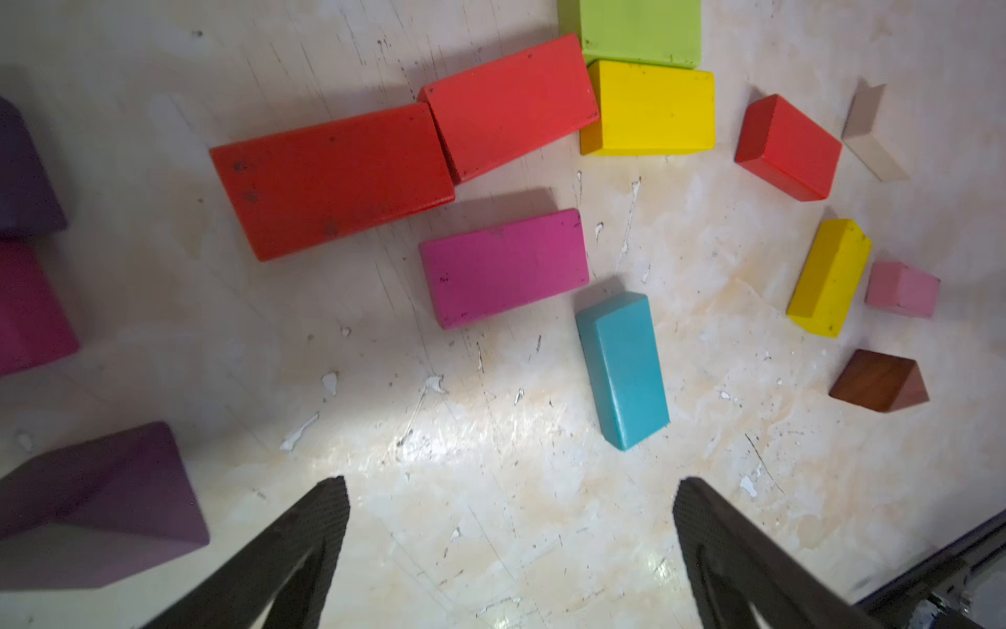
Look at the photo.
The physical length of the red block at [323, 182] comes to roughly 6.0 centimeters.
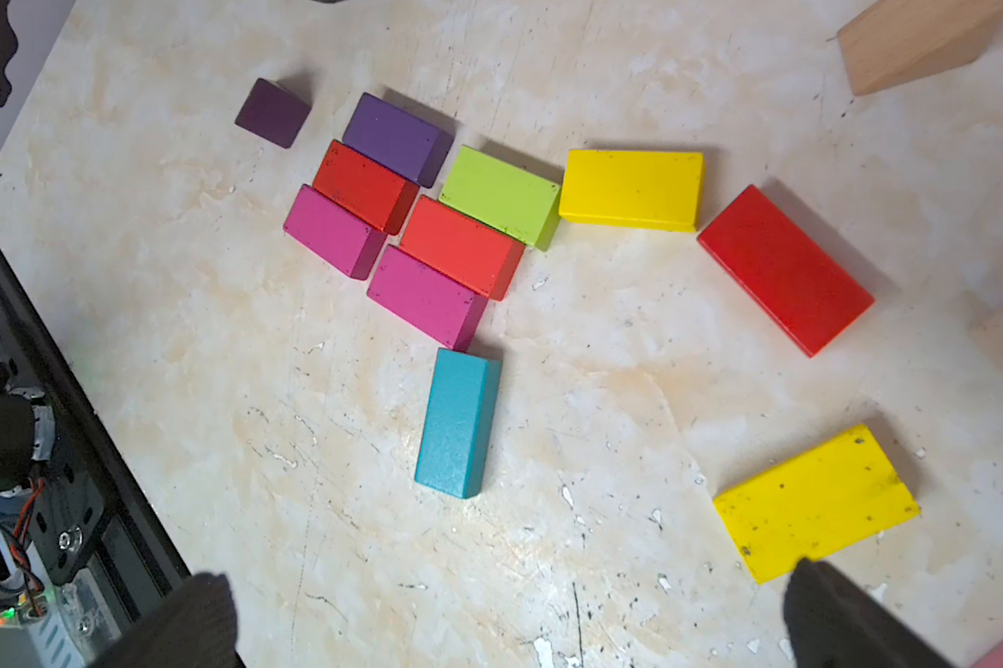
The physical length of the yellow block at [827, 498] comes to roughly 6.0 centimeters.
